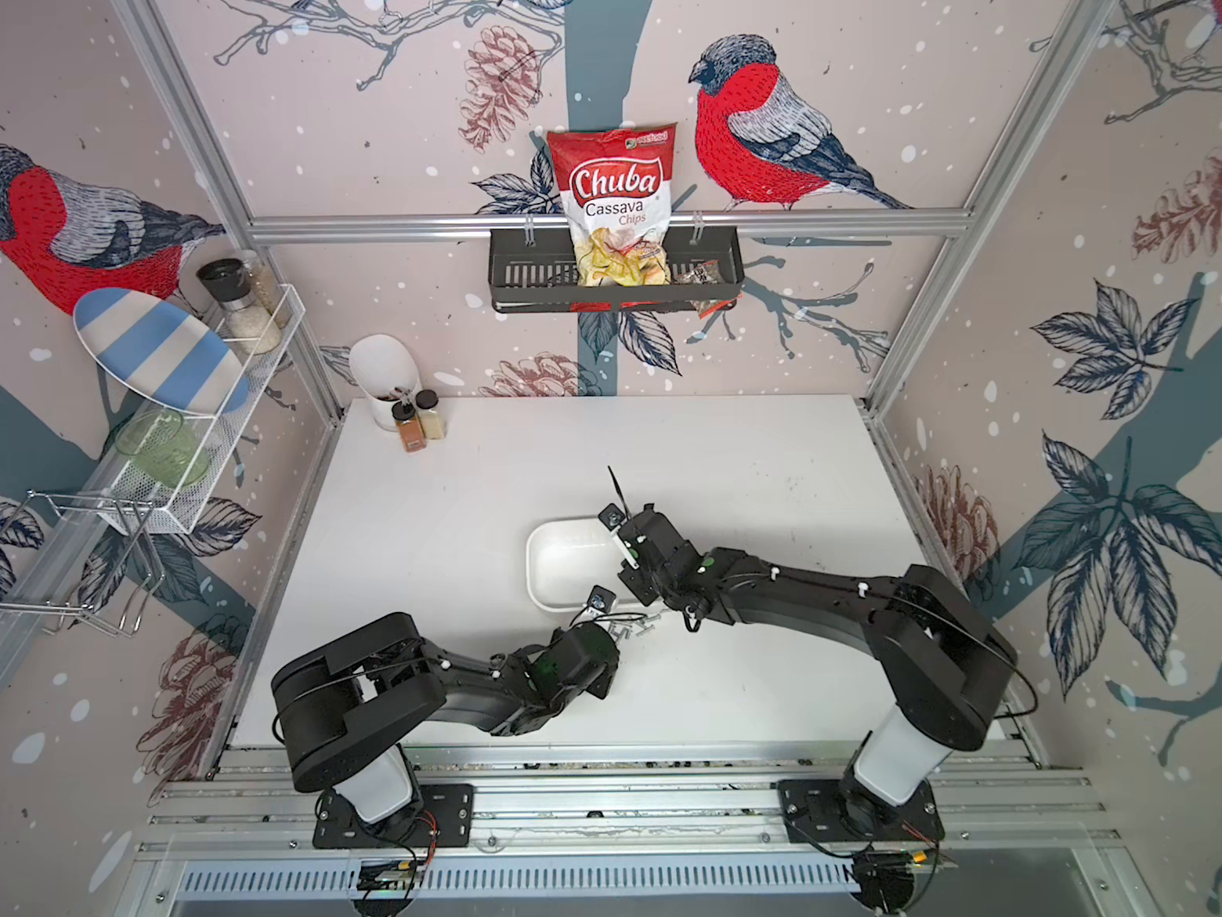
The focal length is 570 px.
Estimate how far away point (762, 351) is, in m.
1.205
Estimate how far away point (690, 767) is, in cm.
81.0
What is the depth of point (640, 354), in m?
1.208
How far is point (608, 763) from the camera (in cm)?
80.9
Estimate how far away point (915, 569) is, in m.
0.509
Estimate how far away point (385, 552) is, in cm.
101.5
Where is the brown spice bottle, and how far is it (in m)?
(413, 436), 1.129 m
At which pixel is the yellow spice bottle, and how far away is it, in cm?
(429, 412), 112.1 cm
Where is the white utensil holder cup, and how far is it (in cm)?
(383, 367), 112.9 cm
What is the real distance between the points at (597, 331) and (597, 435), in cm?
21.5
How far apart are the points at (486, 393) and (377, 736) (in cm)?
89.8
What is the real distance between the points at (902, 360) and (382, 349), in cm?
105.4
